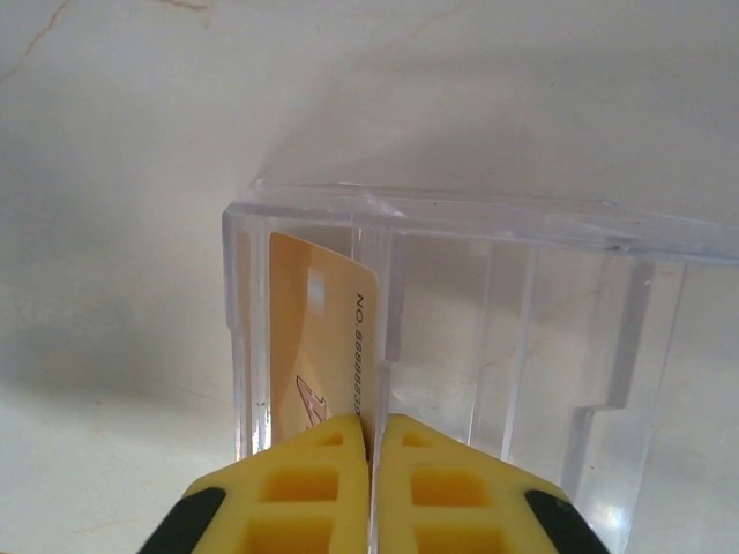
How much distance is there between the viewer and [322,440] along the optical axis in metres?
0.08

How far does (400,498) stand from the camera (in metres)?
0.06

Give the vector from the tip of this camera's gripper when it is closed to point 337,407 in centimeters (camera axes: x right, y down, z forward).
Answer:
(-0.8, -0.6, 0.2)

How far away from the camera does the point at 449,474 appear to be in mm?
71

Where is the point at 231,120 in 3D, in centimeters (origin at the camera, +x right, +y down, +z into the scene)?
(-3.7, -4.3, 12.4)

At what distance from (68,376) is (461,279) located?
0.14 meters

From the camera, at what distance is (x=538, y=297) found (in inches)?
4.61

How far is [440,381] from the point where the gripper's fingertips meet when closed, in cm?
4.0

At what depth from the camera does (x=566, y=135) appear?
0.11m

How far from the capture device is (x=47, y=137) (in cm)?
13.7

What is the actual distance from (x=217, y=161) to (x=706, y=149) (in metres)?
0.12

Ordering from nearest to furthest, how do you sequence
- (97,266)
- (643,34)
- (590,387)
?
(643,34) → (590,387) → (97,266)

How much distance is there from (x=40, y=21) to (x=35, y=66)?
13mm

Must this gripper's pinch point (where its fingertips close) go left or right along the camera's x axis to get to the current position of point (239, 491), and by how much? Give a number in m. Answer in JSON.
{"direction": "left", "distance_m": 0.019}

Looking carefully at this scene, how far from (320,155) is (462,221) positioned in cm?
4.1

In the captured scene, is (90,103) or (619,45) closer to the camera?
(619,45)

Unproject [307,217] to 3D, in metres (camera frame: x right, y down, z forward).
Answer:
(-0.016, -0.016, 0.125)

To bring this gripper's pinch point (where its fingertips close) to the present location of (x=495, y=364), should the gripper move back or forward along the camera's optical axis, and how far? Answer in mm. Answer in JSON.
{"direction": "forward", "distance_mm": 30}

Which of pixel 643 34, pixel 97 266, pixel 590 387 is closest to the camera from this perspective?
pixel 643 34

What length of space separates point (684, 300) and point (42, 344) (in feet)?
0.65

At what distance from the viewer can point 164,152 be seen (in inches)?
5.13

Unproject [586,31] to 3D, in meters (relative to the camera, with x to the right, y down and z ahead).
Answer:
(0.050, -0.056, 0.102)

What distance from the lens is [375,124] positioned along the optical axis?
11.6 centimetres

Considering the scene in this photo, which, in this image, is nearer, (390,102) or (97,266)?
(390,102)

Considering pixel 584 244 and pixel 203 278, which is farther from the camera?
pixel 203 278

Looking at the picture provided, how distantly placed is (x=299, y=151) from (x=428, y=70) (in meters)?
0.04

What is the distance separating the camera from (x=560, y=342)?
11.9 cm
